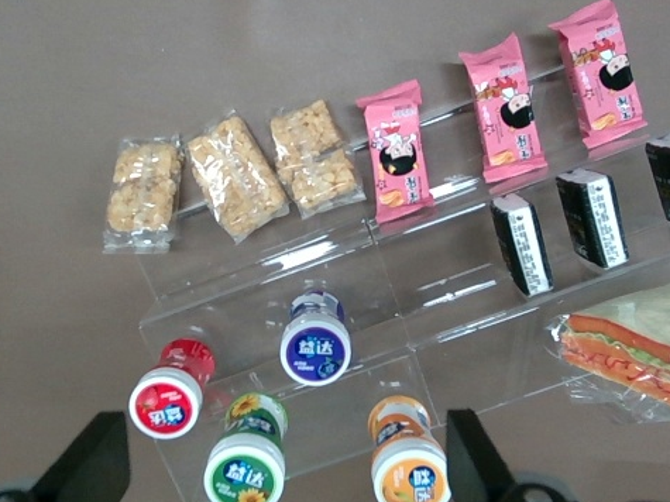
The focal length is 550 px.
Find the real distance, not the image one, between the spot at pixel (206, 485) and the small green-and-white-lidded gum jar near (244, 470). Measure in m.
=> Approximately 0.030 m
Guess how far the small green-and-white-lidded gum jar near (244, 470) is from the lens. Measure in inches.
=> Approximately 14.6 in
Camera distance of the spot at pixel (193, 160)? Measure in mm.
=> Approximately 531 mm
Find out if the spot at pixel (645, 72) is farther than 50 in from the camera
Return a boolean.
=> False
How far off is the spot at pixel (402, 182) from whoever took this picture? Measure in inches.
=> Approximately 19.5 in
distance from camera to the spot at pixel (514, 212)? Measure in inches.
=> Approximately 16.7 in
